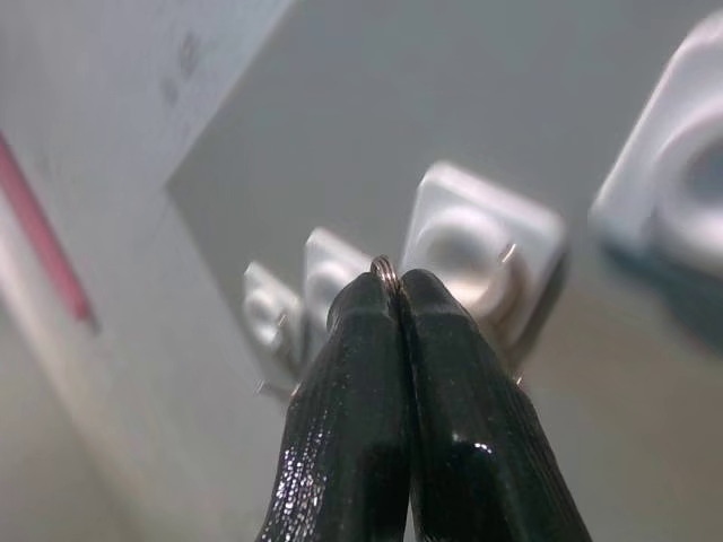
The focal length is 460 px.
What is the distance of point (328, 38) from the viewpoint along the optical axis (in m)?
0.14

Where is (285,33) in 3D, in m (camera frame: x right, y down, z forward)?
(-0.025, -0.075, 0.149)

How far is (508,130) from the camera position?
0.347 ft

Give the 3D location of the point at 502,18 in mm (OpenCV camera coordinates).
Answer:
(30, -53, 99)

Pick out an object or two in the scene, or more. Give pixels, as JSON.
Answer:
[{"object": "ring", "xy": [384, 268]}]

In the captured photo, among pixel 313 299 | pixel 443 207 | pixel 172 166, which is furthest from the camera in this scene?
pixel 172 166

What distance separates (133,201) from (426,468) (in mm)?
305

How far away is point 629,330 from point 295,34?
5.01 inches

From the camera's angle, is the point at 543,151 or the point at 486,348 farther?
the point at 543,151

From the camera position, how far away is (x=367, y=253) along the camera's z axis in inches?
6.13

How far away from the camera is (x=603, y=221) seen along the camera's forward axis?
0.10m

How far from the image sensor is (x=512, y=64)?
3.94 inches

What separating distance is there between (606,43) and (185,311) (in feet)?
0.99

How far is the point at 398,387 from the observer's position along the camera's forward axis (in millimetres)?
64

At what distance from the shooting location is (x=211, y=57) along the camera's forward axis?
0.18 meters

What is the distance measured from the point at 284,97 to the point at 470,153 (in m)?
0.08

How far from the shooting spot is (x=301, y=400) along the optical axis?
65 millimetres

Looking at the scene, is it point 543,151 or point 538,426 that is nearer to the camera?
point 538,426
